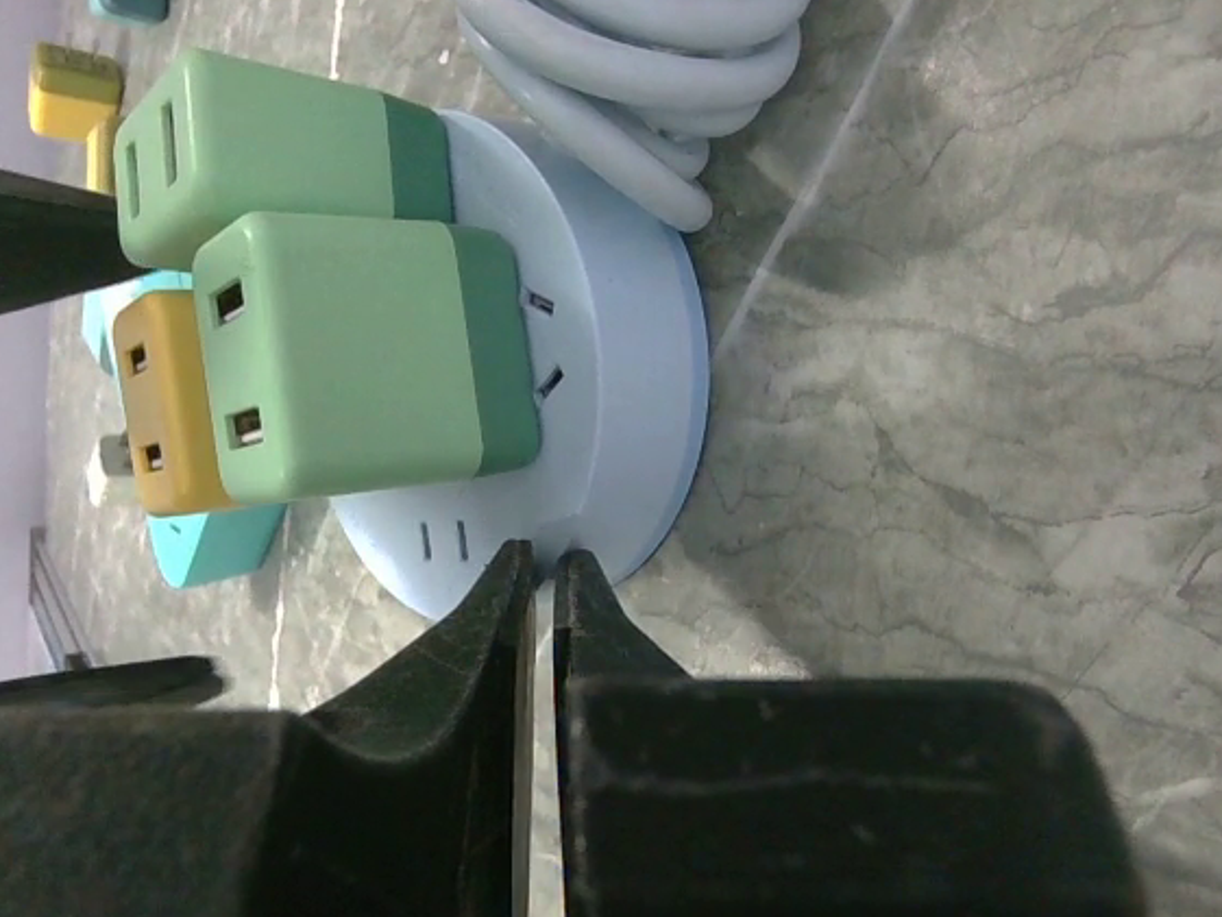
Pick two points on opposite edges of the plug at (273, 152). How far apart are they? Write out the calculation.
True span ≈ 5.5 cm
Endpoints: (116, 165), (444, 139)
Apparent span = √((444 − 116)² + (165 − 139)²) = 329 px
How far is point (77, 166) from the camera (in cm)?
57.3
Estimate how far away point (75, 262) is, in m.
0.17
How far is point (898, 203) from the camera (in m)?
0.13
